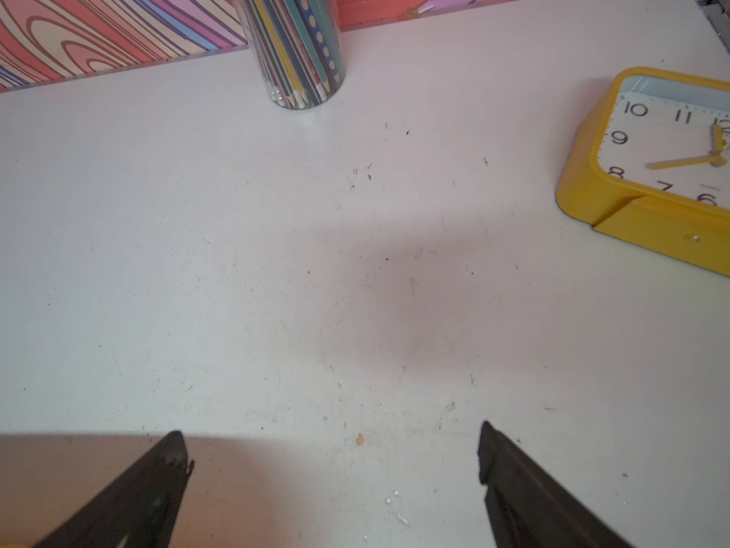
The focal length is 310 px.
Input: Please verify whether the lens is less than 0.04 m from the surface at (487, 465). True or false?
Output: False.
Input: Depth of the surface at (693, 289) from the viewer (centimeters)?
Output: Depth: 23.4 cm.
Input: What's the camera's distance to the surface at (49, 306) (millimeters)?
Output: 259 mm or so.
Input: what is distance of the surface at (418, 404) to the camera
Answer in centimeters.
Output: Somewhere near 21.7 cm.
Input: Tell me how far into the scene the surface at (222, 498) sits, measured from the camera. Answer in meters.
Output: That's 0.203 m.
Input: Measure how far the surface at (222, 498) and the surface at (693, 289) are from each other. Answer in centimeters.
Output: My estimate is 35.2 cm.
